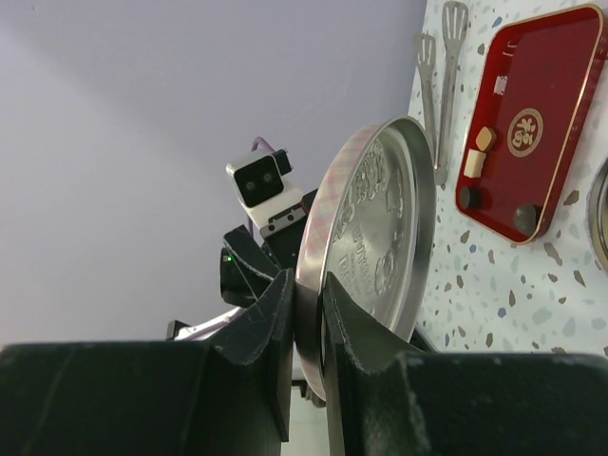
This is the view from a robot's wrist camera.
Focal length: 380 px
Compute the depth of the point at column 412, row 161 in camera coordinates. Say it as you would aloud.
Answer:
twenty centimetres
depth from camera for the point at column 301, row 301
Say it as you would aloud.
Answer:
twelve centimetres
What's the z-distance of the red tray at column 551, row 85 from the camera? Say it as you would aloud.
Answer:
forty centimetres
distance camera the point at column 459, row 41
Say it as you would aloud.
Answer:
fifty-seven centimetres
